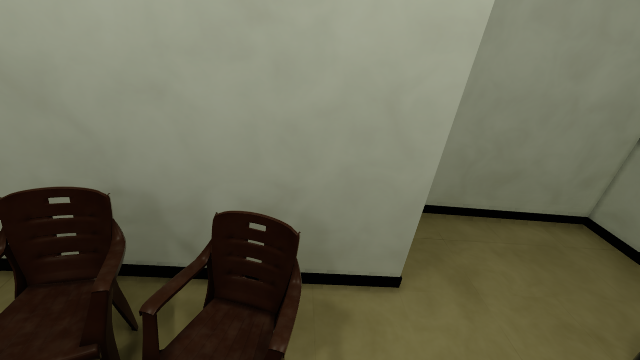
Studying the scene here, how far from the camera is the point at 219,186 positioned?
5.362 feet

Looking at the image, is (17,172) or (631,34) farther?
(631,34)

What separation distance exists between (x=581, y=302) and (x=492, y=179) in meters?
1.172

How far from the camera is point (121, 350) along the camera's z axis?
4.872 feet

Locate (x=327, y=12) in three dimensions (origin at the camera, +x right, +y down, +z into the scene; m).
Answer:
(0.032, -0.715, 1.271)

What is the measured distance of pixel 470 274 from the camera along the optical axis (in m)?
2.294

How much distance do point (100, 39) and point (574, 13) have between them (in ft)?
10.091

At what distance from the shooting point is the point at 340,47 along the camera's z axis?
1.339m

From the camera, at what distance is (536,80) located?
8.062 feet

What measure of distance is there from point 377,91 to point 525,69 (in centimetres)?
175.3

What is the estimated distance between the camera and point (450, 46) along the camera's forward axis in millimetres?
1365

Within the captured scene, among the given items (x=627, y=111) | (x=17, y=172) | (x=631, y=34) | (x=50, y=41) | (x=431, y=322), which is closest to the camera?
(x=50, y=41)

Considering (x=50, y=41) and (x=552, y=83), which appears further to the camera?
(x=552, y=83)

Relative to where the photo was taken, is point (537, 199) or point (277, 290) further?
point (537, 199)

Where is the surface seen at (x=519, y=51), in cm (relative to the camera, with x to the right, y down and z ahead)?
(156.9, -101.0, 234.1)

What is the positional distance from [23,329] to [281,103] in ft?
4.411

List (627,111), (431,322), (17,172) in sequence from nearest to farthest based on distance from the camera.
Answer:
1. (17,172)
2. (431,322)
3. (627,111)

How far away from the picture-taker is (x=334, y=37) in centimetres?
131.8

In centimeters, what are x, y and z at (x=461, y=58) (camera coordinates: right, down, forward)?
(66.2, -56.8, 139.3)

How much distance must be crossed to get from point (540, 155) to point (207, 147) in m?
2.936

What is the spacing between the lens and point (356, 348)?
1649 millimetres

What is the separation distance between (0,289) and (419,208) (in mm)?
2458

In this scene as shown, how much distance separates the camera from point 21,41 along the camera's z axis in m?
1.254
